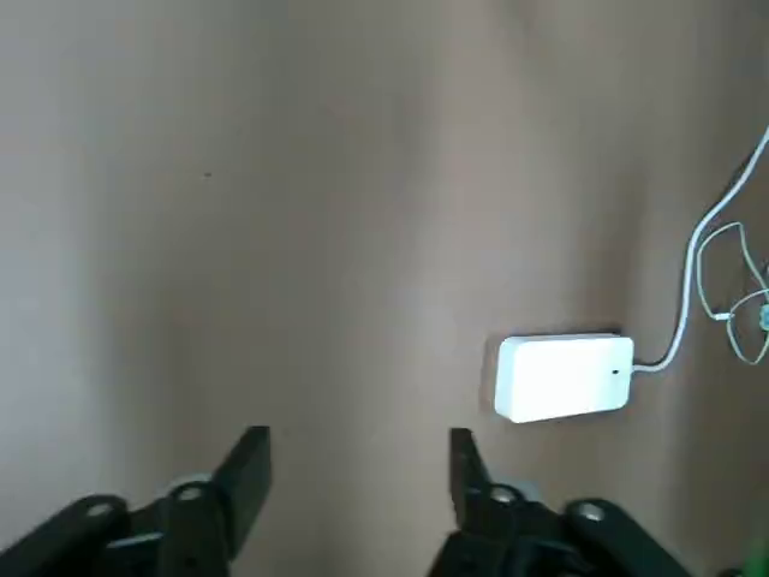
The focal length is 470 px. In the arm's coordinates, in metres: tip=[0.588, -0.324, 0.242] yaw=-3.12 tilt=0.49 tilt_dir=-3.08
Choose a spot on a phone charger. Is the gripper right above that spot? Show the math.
Phone charger: pixel (554, 375)
Where the gripper would land: (236, 328)
Gap right in the picture ≈ 0.320 m
Gap up in the picture ≈ -0.073 m
Picture right, in the arm's axes = (cos(yaw), sin(yaw)) = (cos(-3.12), sin(-3.12)) = (-1.000, -0.022)
Picture up, in the arm's axes = (-sin(yaw), cos(yaw)) = (0.022, -1.000)
Move = gap right * picture right + gap up * picture up = 0.320 * (-1.000, -0.022) + (-0.073) * (0.022, -1.000) = (-0.322, 0.066) m
Target = tip + move = (0.588, -0.324) + (-0.322, 0.066) = (0.266, -0.258) m
Length of the move = sqrt((-0.322)^2 + 0.066^2) = 0.329 m
Lined up (within 0.02 m)? 0.329 >= 0.02, so no
